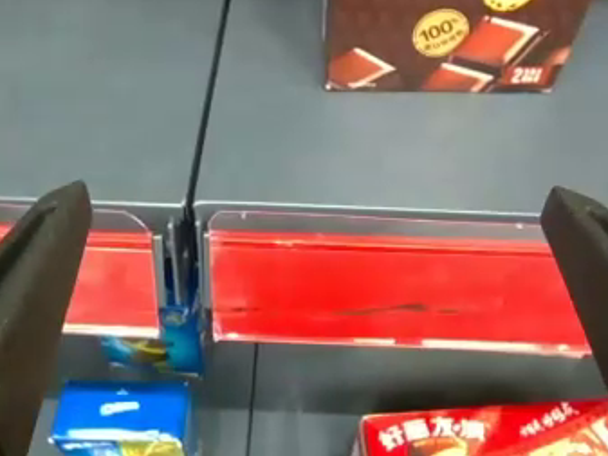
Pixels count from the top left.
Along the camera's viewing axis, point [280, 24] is 0.264m out.
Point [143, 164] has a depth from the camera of 0.210m.
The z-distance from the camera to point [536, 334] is 0.211m.
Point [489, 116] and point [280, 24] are 0.101m apart.
